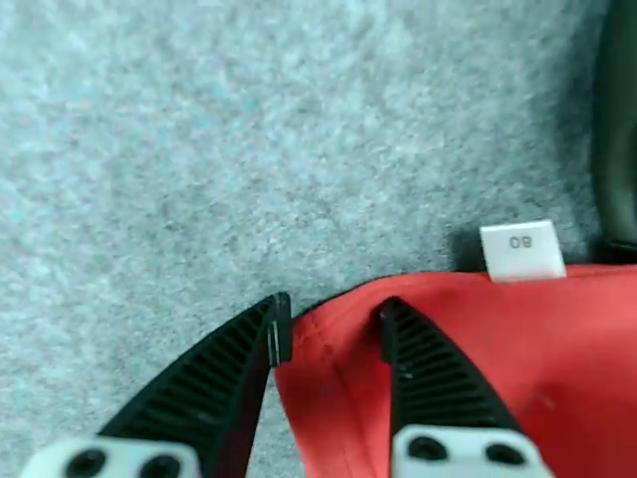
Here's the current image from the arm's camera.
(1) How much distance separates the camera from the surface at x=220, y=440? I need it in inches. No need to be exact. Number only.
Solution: 3
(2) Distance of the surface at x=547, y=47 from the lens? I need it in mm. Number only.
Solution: 83
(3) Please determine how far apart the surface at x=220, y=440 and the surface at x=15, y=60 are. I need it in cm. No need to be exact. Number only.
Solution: 8
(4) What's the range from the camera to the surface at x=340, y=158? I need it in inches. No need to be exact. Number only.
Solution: 4
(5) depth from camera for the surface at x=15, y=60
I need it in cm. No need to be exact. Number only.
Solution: 8
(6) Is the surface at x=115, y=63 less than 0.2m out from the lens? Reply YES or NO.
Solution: YES.
